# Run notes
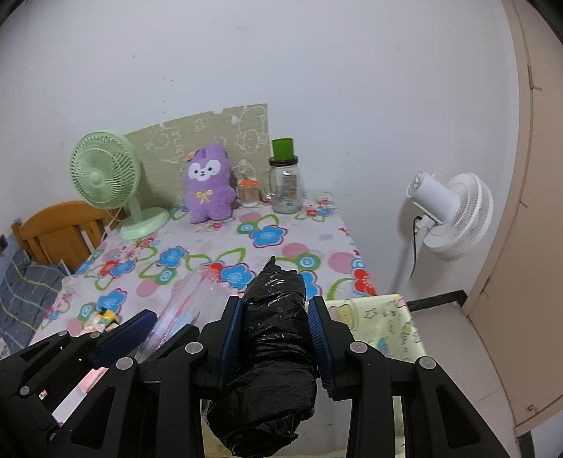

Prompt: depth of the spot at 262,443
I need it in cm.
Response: approx. 5.9cm

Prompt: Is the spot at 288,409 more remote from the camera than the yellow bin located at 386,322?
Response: no

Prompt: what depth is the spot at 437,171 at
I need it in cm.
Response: approx. 69.2cm

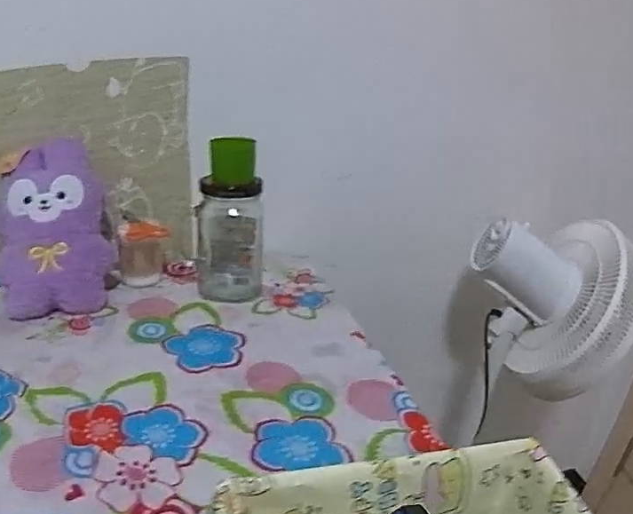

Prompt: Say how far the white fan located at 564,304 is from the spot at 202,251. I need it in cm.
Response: approx. 52.1cm

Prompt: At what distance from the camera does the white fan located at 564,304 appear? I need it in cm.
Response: approx. 75.5cm

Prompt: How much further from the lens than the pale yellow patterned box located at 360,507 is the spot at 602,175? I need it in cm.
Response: approx. 69.5cm

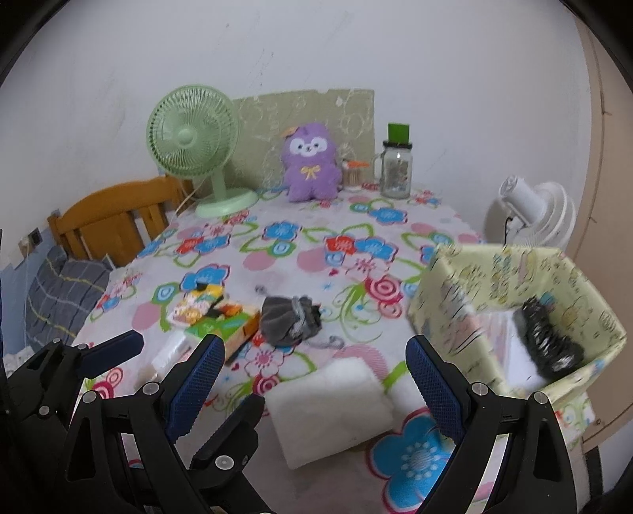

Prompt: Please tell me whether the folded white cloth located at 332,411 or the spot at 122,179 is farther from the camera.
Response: the spot at 122,179

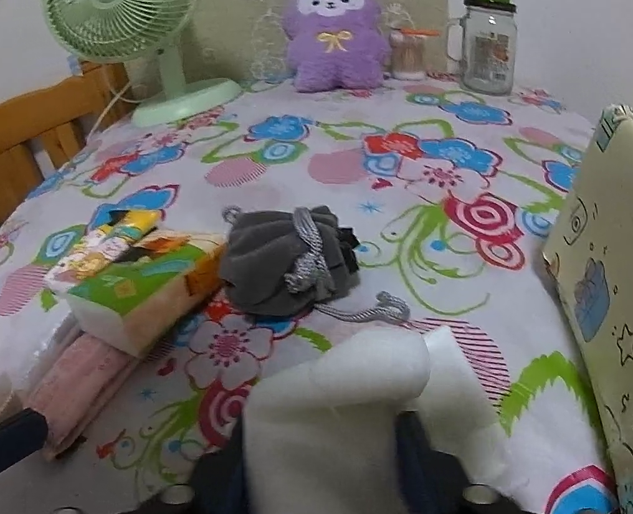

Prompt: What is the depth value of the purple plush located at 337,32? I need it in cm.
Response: approx. 45.6cm

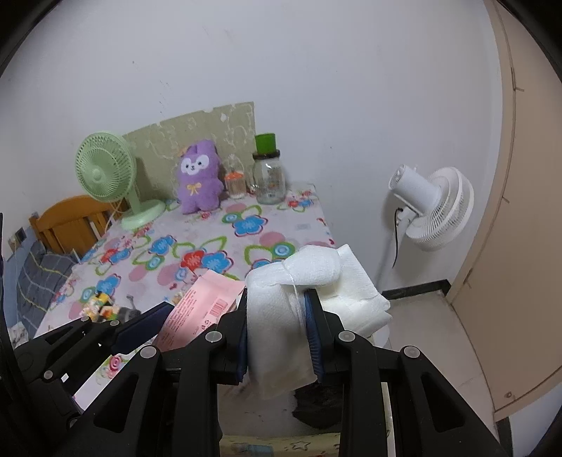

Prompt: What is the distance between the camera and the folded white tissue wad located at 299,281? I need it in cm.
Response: approx. 10.3cm

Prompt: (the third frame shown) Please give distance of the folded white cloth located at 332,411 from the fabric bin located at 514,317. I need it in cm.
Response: approx. 24.4cm

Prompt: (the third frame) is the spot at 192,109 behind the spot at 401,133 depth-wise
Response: no

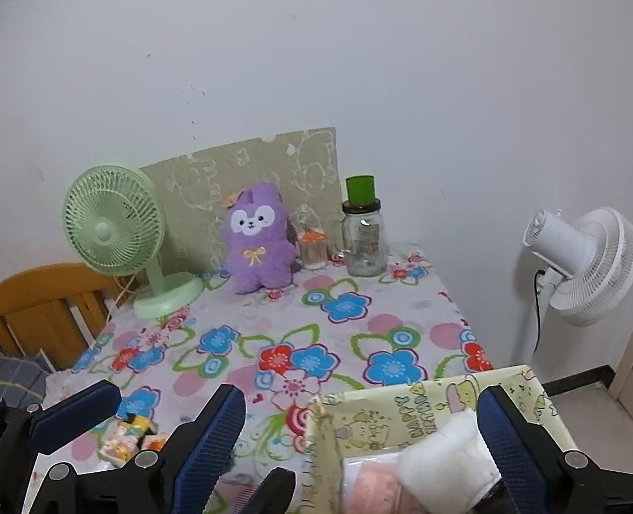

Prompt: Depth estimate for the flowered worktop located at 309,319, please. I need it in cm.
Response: approx. 54.9cm

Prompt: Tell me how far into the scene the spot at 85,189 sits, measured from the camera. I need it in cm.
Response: approx. 49.4cm

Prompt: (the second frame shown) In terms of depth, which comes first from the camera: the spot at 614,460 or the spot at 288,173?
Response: the spot at 288,173

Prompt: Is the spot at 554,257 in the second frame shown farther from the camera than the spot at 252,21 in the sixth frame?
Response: yes

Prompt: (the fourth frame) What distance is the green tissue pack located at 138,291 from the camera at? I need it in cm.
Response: approx. 15.0cm

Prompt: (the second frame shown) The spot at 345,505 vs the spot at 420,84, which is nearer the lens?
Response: the spot at 345,505

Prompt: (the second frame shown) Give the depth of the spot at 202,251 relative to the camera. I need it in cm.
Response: approx. 63.5cm

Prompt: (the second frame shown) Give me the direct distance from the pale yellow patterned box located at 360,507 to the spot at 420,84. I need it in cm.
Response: approx. 66.2cm

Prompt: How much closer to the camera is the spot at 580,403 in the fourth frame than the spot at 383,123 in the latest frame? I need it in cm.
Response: 55.0cm

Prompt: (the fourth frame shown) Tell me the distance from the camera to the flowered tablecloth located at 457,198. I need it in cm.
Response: approx. 24.7cm

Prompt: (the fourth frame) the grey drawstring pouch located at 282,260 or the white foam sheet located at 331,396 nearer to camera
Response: the white foam sheet

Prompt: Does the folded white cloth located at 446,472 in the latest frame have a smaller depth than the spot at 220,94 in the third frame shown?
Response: yes

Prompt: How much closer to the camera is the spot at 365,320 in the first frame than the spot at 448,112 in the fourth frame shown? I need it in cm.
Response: 17.2cm

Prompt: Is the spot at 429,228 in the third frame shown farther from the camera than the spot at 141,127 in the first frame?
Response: no

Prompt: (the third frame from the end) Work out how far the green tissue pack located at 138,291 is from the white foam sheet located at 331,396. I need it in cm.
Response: approx. 9.7cm

